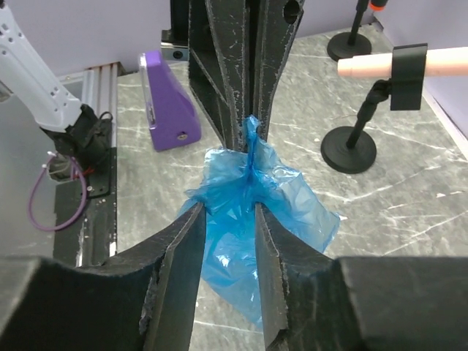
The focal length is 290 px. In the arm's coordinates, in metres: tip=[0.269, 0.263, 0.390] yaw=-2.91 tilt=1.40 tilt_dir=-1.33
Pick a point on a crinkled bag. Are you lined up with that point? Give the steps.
Crinkled bag: pixel (239, 179)
Going straight down, the gripper lands at: (230, 216)
Gap right in the image: about 0.007 m
Gap up in the image: about 0.011 m
Image right, in the arm's axes = (cos(yaw), sin(yaw)) = (cos(-2.91), sin(-2.91)) = (-0.973, -0.230)
Image up, in the arm's axes = (-sin(yaw), cos(yaw)) = (0.230, -0.973)
Move = gap right * image right + gap up * image up = 0.007 * (-0.973, -0.230) + 0.011 * (0.230, -0.973) = (-0.004, -0.012) m
New position = tip + move = (0.269, 0.263) + (-0.004, -0.012) = (0.265, 0.251) m
Distance to move = sqrt((-0.004)^2 + (-0.012)^2) = 0.013 m
Lined up (within 0.02 m)? 0.013 < 0.02, so yes
